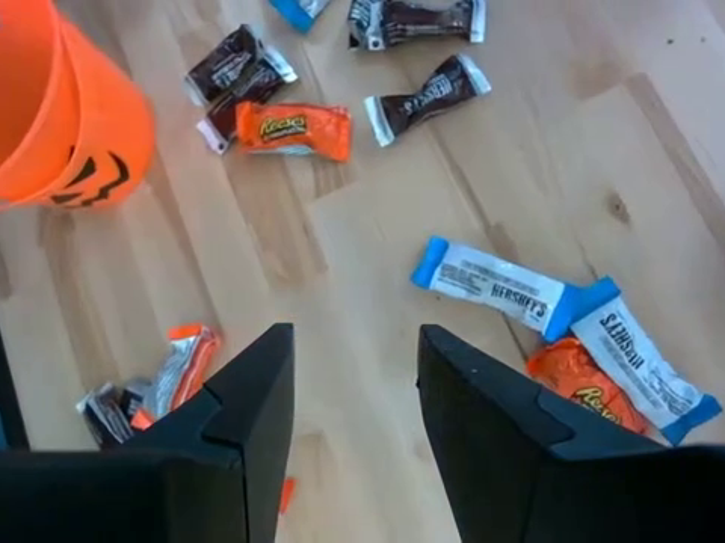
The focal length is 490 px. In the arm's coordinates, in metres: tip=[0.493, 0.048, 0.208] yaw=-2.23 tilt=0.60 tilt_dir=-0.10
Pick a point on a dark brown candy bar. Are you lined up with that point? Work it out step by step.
Dark brown candy bar: at (455, 83)
Spot straight below the gripper: (452, 344)
Offset right in the image ≈ 0.009 m
Offset up in the image ≈ 0.159 m
Image right, in the arm's axes = (cos(yaw), sin(yaw)) = (cos(-2.23), sin(-2.23)) = (-0.612, -0.790)
Image up, in the arm's axes = (-sin(yaw), cos(yaw)) = (0.790, -0.612)
Move = offset right × image right + offset up × image up = 0.009 × (-0.612, -0.790) + 0.159 × (0.790, -0.612) = (0.120, -0.104) m
Target = tip + move = (0.493, 0.048) + (0.120, -0.104) = (0.613, -0.056) m
Distance to move = √(0.120² + (-0.104)²) = 0.159 m
Lined up (within 0.02 m)? 0.159 ≥ 0.02, so no
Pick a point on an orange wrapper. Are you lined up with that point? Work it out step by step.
Orange wrapper: at (287, 128)
Spot straight below the gripper: (452, 344)
Offset right in the image ≈ -0.097 m
Offset up in the image ≈ 0.138 m
Image right, in the arm's axes = (cos(yaw), sin(yaw)) = (cos(-2.23), sin(-2.23)) = (-0.612, -0.790)
Image up, in the arm's axes = (-sin(yaw), cos(yaw)) = (0.790, -0.612)
Move = offset right × image right + offset up × image up = -0.097 × (-0.612, -0.790) + 0.138 × (0.790, -0.612) = (0.168, -0.008) m
Target = tip + move = (0.493, 0.048) + (0.168, -0.008) = (0.661, 0.040) m
Distance to move = √(0.168² + (-0.008)²) = 0.168 m
Lined up (within 0.02 m)? 0.168 ≥ 0.02, so no
